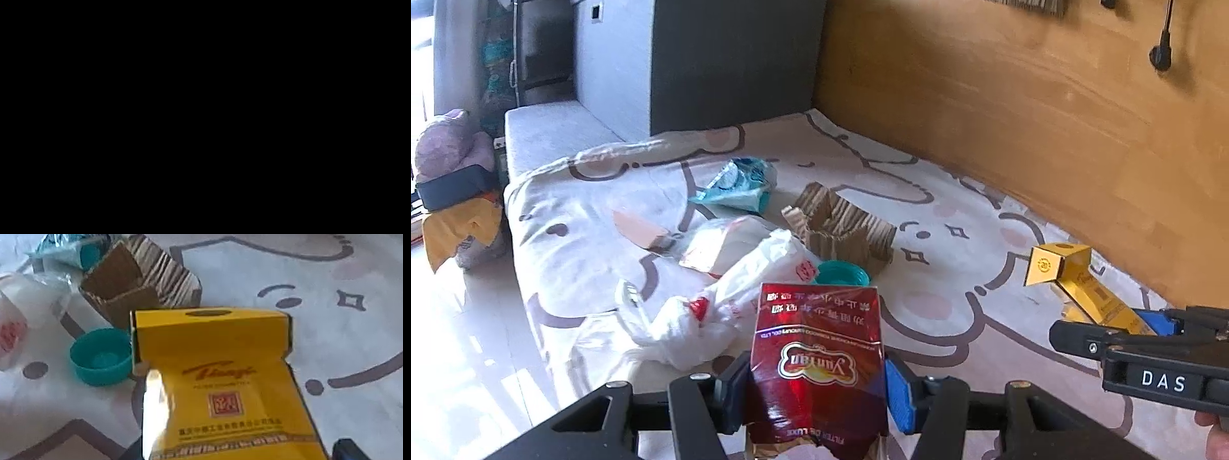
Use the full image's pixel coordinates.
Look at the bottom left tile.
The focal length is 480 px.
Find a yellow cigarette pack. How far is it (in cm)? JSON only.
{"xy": [233, 436], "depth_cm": 12.0}
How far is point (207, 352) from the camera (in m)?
0.143
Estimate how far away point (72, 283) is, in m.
0.429
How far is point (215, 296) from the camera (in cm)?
41.6
